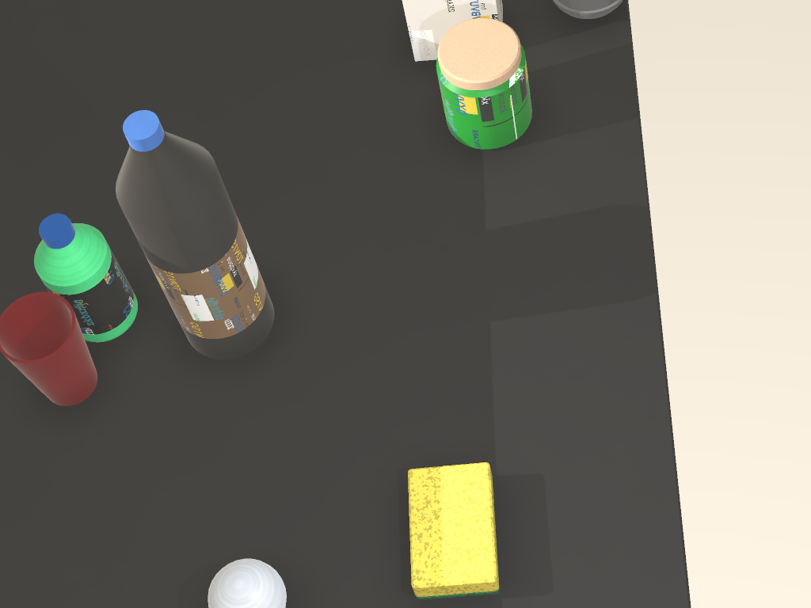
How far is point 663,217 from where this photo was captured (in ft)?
8.152

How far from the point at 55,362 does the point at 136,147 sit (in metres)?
0.256

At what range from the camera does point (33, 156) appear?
1.747 metres

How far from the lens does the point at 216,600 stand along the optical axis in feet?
4.587

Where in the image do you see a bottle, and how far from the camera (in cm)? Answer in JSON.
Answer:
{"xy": [192, 240], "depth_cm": 141.6}

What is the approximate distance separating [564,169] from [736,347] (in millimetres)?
801

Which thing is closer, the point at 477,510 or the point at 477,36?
the point at 477,510

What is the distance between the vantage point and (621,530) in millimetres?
1442

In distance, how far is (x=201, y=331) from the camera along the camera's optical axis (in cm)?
154.3

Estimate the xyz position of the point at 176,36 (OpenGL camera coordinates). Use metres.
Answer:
(-0.247, 0.289, -1.805)

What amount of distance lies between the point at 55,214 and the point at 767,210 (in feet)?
4.186

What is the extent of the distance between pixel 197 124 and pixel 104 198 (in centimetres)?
12.4

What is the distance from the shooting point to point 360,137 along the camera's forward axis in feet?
5.576

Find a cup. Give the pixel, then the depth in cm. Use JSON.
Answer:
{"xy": [39, 337], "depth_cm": 157.0}

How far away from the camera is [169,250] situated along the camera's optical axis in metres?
1.424

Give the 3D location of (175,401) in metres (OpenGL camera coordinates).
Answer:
(-0.216, -0.092, -1.570)

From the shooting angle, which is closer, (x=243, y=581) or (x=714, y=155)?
(x=243, y=581)

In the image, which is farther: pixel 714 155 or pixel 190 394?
pixel 714 155

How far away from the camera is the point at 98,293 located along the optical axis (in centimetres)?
155.2
